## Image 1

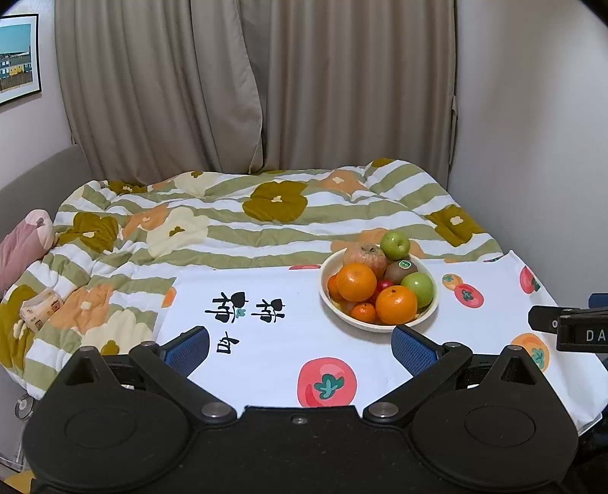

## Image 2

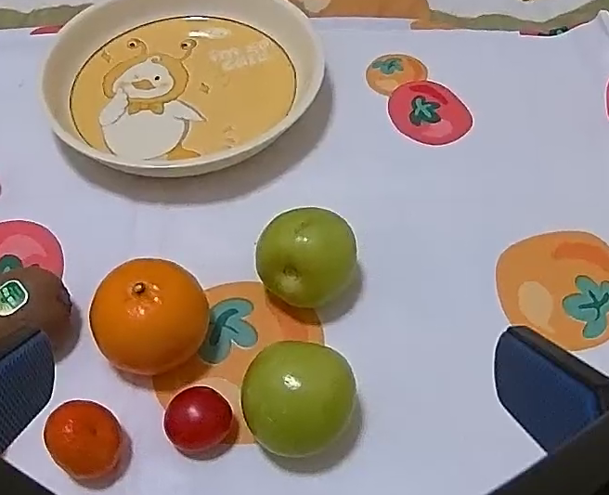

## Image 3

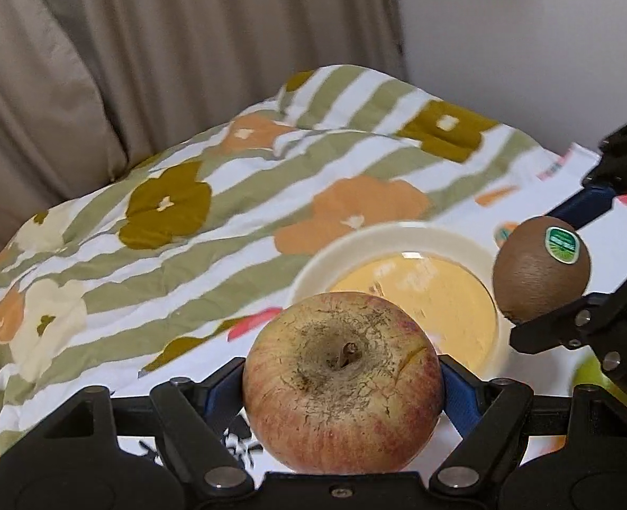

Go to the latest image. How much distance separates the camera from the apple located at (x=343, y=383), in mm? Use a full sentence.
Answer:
From where the picture was taken, the apple located at (x=343, y=383) is about 110 millimeters away.
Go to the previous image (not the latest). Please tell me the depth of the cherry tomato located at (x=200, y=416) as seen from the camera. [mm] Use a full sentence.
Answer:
The depth at the cherry tomato located at (x=200, y=416) is 324 millimeters.
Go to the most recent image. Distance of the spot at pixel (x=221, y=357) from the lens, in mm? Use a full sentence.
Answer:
From where the picture was taken, the spot at pixel (x=221, y=357) is about 363 millimeters away.
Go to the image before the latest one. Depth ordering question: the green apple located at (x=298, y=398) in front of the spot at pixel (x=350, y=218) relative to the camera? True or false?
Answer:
True
